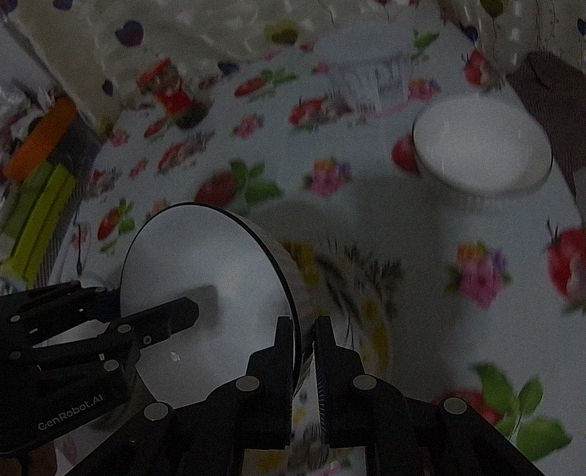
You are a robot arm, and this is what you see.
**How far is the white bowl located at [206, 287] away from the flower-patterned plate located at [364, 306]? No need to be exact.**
about 4 inches

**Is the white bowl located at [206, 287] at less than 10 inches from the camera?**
yep

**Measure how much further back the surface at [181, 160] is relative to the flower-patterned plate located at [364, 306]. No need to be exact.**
about 10 inches

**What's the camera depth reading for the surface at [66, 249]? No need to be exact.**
about 20 inches

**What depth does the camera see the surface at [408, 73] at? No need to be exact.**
about 11 inches

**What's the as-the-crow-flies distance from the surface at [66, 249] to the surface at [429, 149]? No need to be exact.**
about 27 inches

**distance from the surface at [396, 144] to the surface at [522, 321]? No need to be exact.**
about 8 inches

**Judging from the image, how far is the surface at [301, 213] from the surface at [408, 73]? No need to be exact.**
about 8 inches

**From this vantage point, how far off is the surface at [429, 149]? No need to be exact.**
about 9 inches

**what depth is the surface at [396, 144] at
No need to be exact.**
about 11 inches

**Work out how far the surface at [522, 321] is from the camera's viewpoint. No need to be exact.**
about 6 inches

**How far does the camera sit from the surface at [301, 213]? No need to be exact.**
about 11 inches

